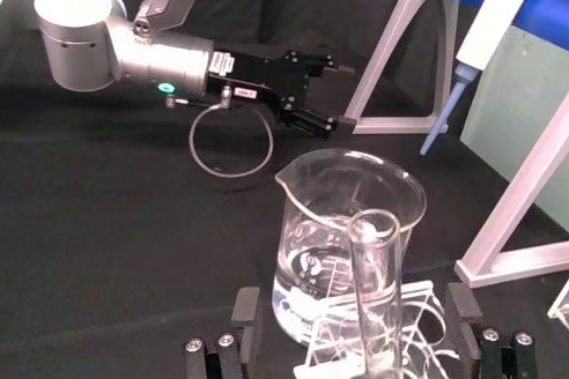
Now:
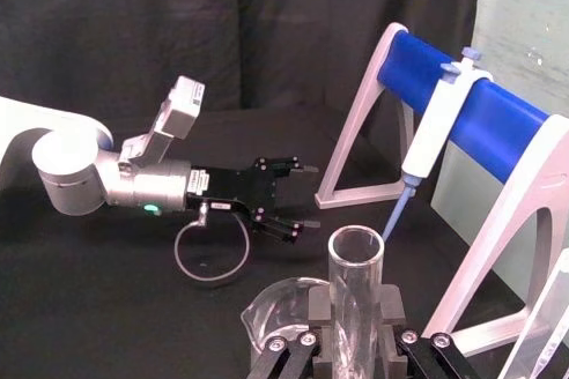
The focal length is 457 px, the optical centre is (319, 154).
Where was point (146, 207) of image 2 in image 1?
[161, 86]
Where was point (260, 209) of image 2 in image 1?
[291, 98]
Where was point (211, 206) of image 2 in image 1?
[234, 91]
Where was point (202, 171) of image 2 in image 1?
[227, 54]
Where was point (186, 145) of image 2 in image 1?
hidden
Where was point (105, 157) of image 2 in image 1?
[118, 22]
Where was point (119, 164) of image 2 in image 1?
[135, 25]
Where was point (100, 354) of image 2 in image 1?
[98, 239]
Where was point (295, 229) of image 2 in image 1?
[329, 123]
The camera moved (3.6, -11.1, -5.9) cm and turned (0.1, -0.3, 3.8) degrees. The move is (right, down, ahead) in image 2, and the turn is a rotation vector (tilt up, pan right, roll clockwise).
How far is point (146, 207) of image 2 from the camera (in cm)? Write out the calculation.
In image 1: (161, 86)
Lens distortion: small
With the camera's turn undone = (161, 86) rotated by (-0.1, 0.3, -3.8) degrees = (160, 97)
Shift in y = 97 - 207 = -110 px
Pixels from centre = 97 - 154 = -57 px
Depth = (focal length * move down - pixels from centre * move ahead) / shift = (457 * (-11.1) - (-57) * (-5.9)) / (-110) = (-5072.7 - 336.3) / (-110) = -5409 / (-110) = 49.2 cm
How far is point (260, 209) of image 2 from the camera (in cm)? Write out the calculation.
In image 1: (291, 98)
Lens distortion: small
With the camera's turn undone = (291, 98) rotated by (-0.1, 0.3, -3.8) degrees = (290, 101)
Shift in y = 101 - 209 = -108 px
Pixels from centre = 101 - 154 = -53 px
Depth = (focal length * move down - pixels from centre * move ahead) / shift = (457 * (-11.1) - (-53) * (-5.9)) / (-108) = (-5072.7 - 312.7) / (-108) = -5385.4 / (-108) = 49.9 cm
